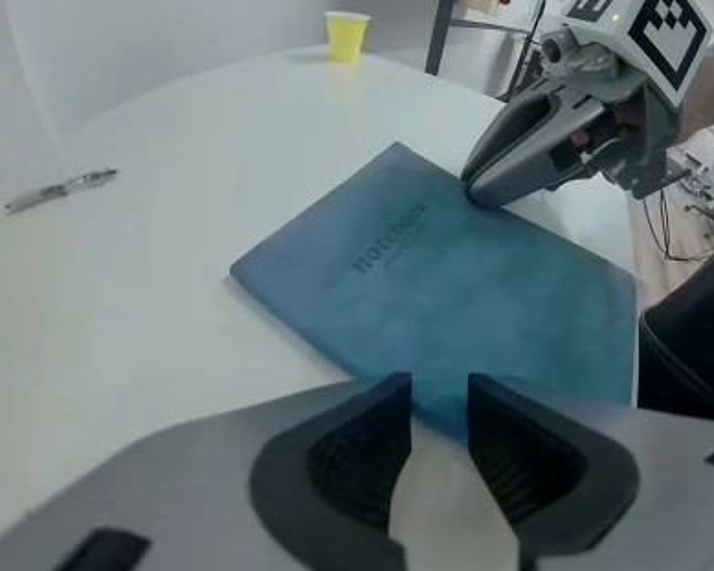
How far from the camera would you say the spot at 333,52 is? 0.370 meters.
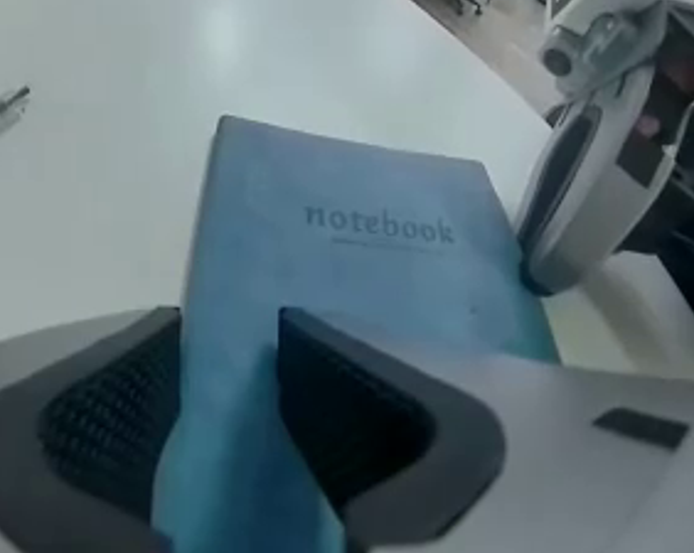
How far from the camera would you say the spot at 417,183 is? 0.192 meters.
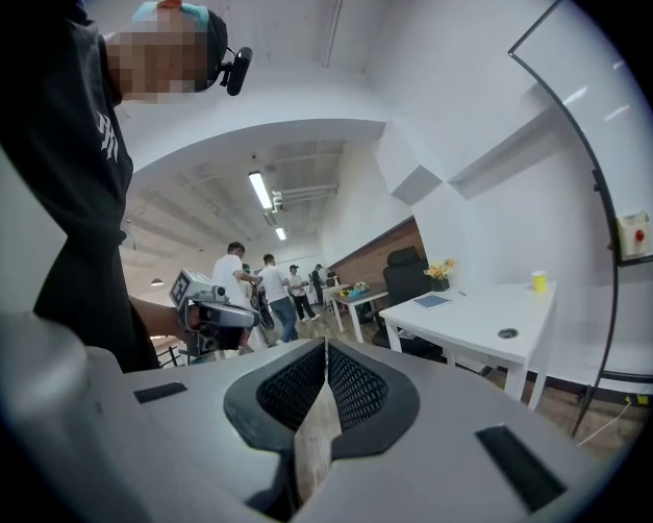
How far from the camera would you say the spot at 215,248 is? 4.857 meters.
